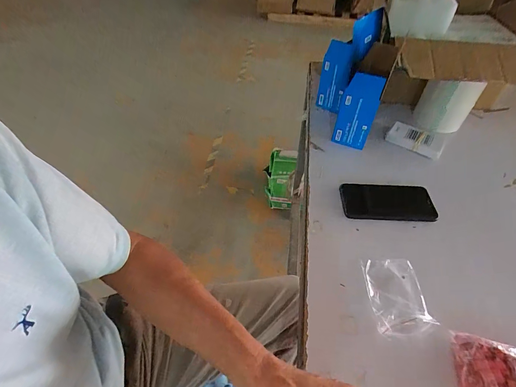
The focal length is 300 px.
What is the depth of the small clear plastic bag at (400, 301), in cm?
40.6
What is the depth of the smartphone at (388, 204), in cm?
53.2
